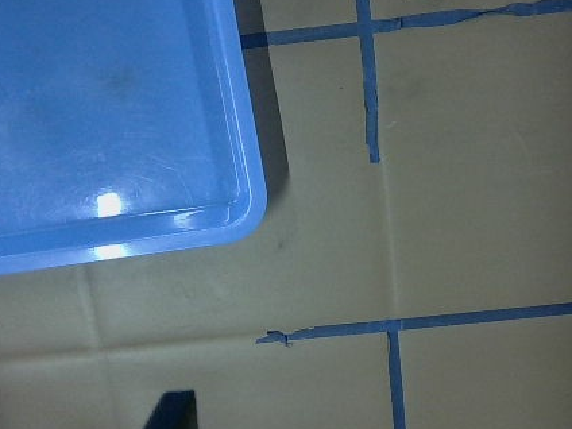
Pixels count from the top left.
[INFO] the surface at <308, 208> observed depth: 19 inches
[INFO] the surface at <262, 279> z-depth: 20 inches
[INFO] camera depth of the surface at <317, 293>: 20 inches
